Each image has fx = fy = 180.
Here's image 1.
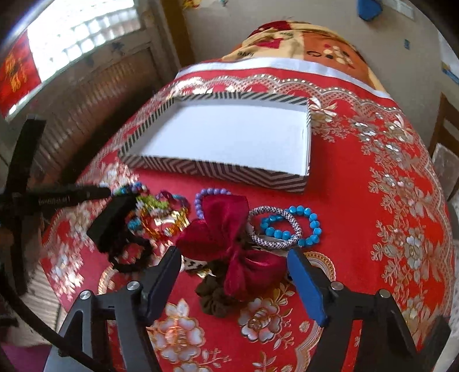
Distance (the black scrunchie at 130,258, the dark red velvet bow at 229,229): 0.150 m
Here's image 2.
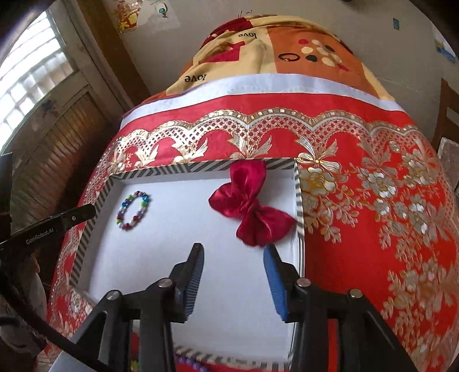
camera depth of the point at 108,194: 0.288 m
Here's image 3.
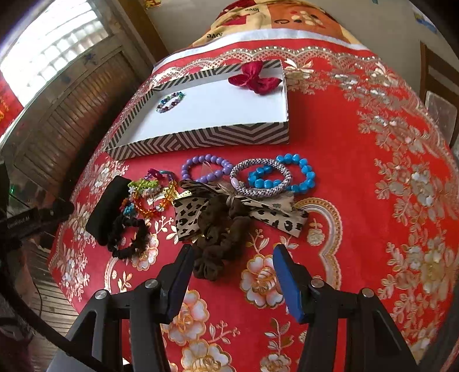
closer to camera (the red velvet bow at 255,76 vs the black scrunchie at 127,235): the black scrunchie
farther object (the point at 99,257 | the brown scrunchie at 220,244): the point at 99,257
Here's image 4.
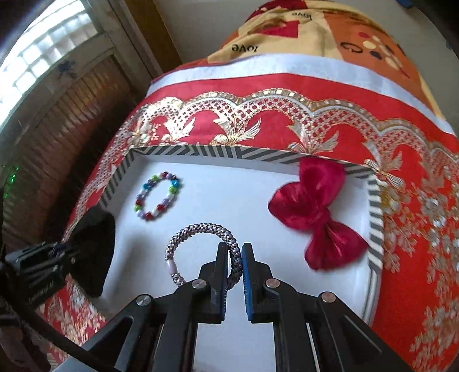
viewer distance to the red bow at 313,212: 0.146 m
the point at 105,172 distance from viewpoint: 0.310 m
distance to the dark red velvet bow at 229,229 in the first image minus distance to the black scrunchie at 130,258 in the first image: -0.039 m
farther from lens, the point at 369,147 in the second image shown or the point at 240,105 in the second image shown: the point at 240,105 in the second image shown
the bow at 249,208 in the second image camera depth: 0.196 m
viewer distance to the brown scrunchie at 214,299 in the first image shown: 0.138 m
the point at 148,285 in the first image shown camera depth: 0.066 m
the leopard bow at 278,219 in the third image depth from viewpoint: 0.154 m
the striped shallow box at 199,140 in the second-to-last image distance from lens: 0.231 m
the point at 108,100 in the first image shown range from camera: 0.486 m
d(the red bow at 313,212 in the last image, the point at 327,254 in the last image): 0.039 m
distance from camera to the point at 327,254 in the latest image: 0.129 m
